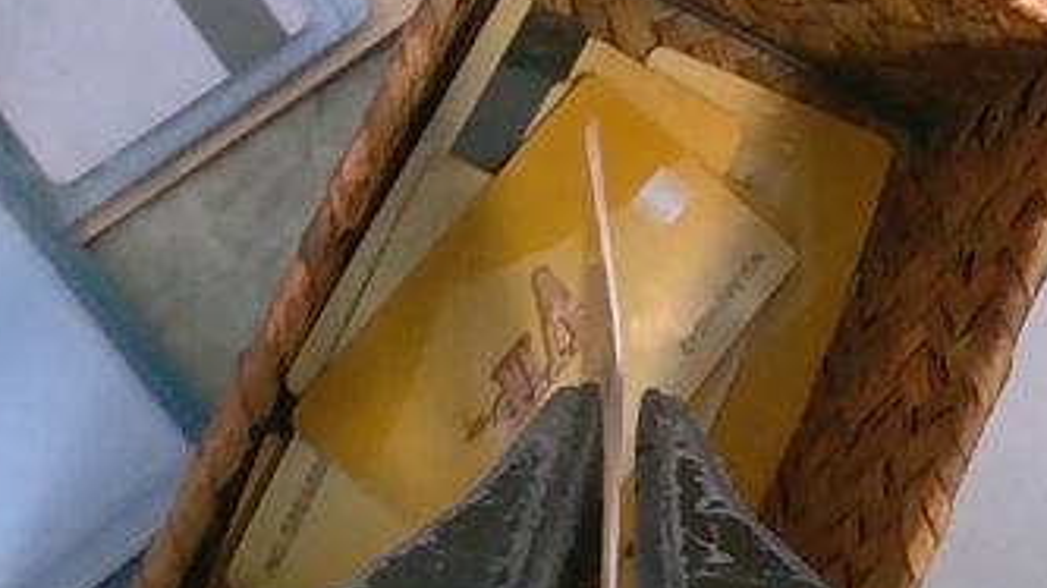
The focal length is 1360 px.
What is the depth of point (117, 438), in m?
0.233
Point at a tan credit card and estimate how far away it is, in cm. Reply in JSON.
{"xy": [460, 353], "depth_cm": 24.7}
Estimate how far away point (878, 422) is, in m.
0.225
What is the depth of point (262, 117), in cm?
25.2
